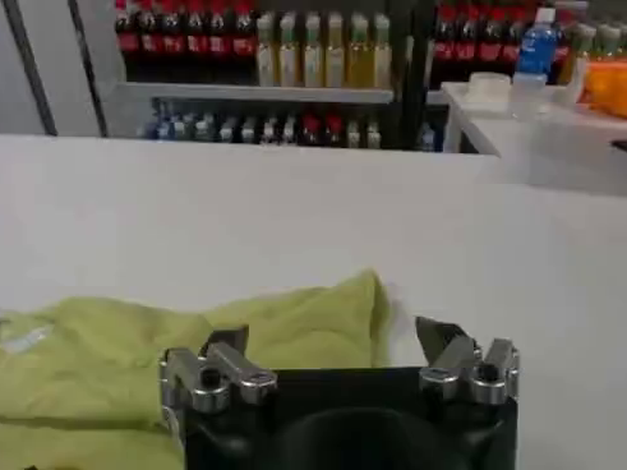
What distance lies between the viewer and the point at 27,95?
6.496 feet

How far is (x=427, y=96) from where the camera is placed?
52.37 inches

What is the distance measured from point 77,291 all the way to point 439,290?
32.9 cm

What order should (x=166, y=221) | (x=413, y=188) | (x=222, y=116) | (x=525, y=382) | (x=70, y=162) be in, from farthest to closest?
(x=222, y=116), (x=70, y=162), (x=413, y=188), (x=166, y=221), (x=525, y=382)

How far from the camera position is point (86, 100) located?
6.469ft

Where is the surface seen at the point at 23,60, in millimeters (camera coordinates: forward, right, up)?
(1900, -1279, 768)

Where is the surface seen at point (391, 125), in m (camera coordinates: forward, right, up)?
(1.379, 0.255, 0.355)

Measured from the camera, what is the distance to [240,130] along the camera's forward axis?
4.953 feet

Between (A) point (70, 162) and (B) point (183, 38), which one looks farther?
(B) point (183, 38)

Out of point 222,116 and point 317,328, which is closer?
point 317,328

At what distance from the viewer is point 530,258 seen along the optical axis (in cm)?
43.1

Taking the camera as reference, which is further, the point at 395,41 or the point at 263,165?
the point at 395,41

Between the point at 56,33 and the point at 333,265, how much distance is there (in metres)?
2.02

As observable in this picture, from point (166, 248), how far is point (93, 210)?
13.9 centimetres

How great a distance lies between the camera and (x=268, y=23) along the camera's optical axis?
1.28 m

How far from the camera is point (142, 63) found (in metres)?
1.37

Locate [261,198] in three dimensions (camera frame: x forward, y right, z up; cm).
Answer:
(54.2, -6.6, 4.6)

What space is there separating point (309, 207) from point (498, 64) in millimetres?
1085

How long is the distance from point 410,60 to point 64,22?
1521 millimetres

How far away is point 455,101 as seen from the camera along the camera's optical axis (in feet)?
3.29

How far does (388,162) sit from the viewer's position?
650 mm

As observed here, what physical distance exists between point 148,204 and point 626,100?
965 mm

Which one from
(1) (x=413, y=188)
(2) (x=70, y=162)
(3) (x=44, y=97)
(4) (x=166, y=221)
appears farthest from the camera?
(3) (x=44, y=97)
